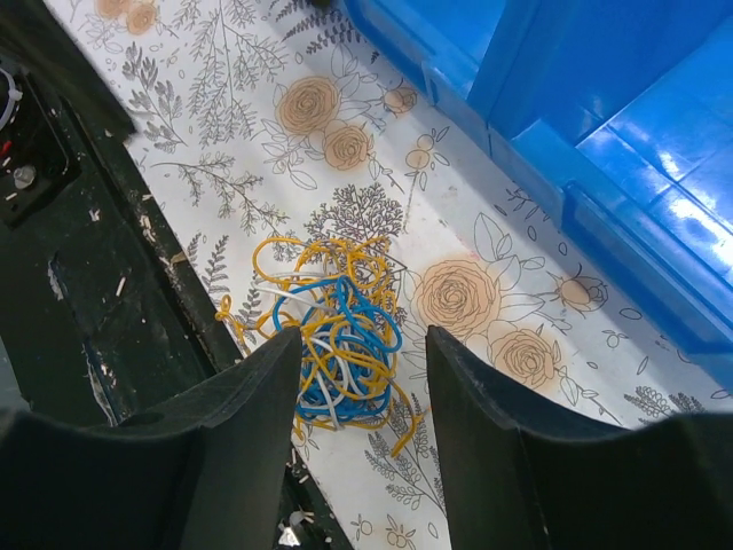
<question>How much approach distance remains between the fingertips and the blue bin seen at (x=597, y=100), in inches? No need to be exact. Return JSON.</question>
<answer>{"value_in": 4}</answer>
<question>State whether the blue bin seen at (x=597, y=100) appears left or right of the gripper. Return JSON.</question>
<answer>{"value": "right"}</answer>
